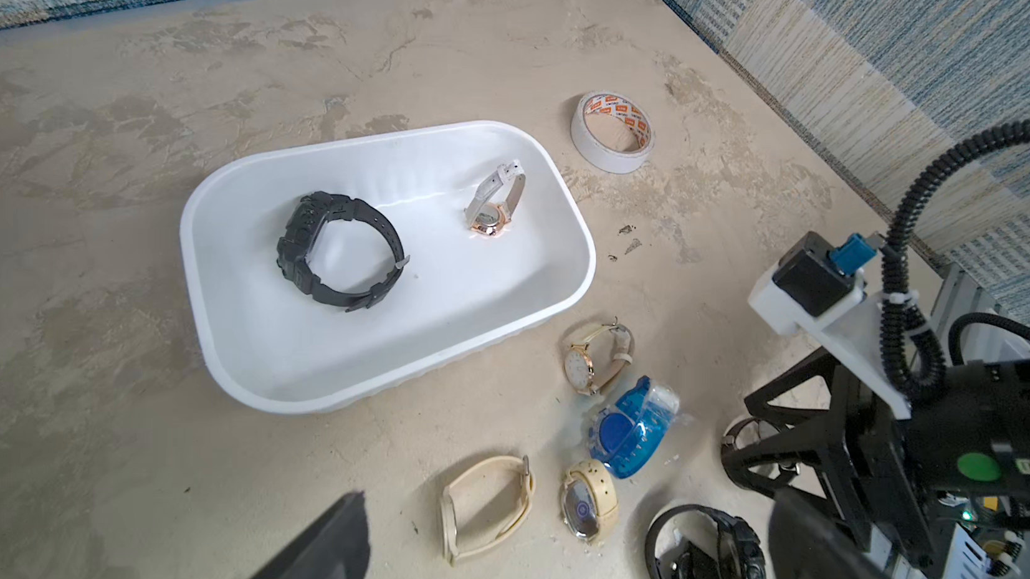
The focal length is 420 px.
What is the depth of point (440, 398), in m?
0.297
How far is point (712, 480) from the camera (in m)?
0.332
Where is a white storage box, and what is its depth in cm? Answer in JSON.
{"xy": [298, 354], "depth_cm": 28.0}
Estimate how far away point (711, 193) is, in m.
0.478
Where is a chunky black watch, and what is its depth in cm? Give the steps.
Location: (323, 207)
Endpoints: (316, 300), (367, 204)
Span in pixels = sqrt((367 - 316)^2 + (300 - 204)^2) = 109 px
Actual span ≈ 7.5 cm
Depth = focal length * actual span / span in pixels = 420 * 7.5 / 109 = 28.9 cm
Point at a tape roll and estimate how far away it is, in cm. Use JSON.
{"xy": [601, 103], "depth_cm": 46.4}
